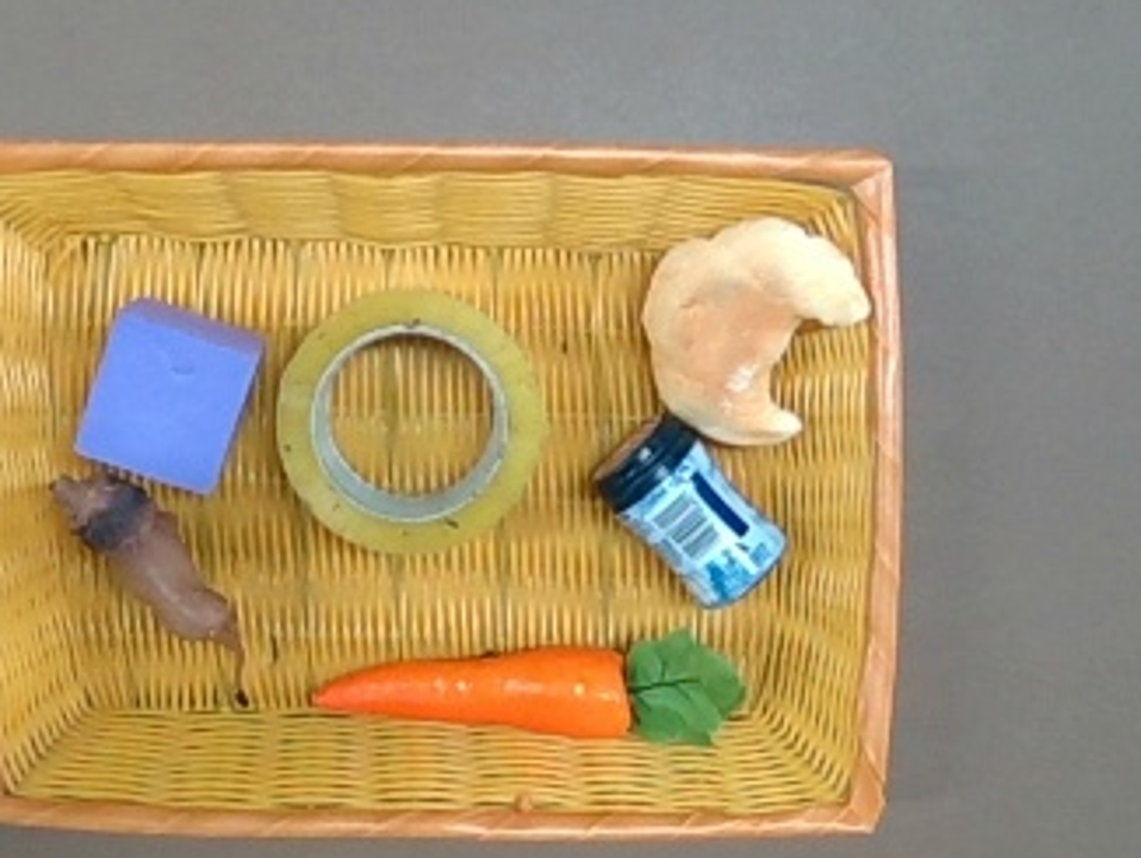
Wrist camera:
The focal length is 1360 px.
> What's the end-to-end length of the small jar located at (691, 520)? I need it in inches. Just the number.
3.2
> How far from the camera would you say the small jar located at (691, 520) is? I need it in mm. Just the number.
580
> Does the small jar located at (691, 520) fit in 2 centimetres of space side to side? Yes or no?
No
